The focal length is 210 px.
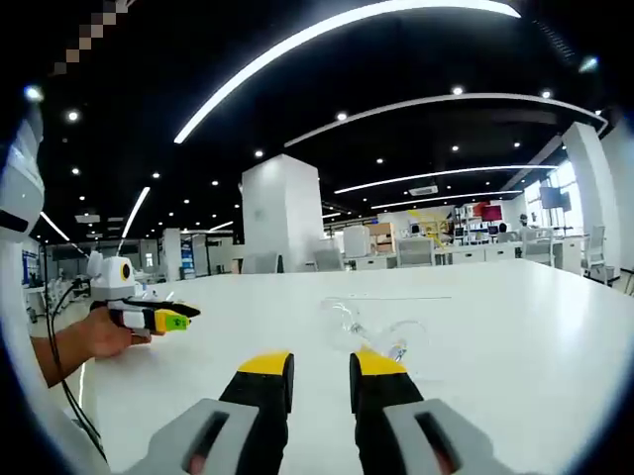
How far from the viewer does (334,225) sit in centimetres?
449.8

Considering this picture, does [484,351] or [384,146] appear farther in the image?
[384,146]

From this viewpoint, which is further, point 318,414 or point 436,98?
point 436,98

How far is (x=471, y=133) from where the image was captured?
249.9cm

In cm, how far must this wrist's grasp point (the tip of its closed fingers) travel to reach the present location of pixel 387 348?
15.8

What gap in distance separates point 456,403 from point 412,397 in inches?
4.44

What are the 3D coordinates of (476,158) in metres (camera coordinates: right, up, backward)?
(3.447, 2.043, -3.296)

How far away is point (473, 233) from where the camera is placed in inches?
143.96

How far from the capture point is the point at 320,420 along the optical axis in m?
0.13

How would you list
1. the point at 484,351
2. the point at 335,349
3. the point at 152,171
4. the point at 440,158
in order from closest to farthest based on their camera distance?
the point at 484,351 < the point at 335,349 < the point at 152,171 < the point at 440,158

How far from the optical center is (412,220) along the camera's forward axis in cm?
463.2

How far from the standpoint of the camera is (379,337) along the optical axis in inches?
11.20

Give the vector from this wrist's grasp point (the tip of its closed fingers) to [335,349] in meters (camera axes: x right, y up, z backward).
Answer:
(0.011, -0.079, -0.139)

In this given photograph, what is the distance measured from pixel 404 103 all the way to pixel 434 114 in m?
0.65

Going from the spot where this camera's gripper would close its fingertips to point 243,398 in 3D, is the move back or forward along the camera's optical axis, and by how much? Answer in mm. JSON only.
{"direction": "back", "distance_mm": 58}

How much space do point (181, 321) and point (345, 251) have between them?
7.843 ft

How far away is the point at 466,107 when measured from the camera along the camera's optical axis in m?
1.94

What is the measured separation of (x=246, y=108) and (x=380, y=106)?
178.6 centimetres

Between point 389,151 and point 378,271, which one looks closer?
point 378,271

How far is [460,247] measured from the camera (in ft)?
6.34

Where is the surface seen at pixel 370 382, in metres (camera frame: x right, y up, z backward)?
(0.022, -0.057, -0.077)

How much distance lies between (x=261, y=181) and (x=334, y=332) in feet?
10.54

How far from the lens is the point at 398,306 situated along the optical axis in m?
0.43

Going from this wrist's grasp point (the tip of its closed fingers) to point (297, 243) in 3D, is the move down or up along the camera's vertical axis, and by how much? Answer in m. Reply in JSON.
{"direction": "up", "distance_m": 0.168}

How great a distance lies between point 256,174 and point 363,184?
8.082 feet

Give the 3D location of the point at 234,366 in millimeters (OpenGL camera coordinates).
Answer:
(-109, -148, -225)

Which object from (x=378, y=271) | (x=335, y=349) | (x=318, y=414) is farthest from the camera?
(x=378, y=271)
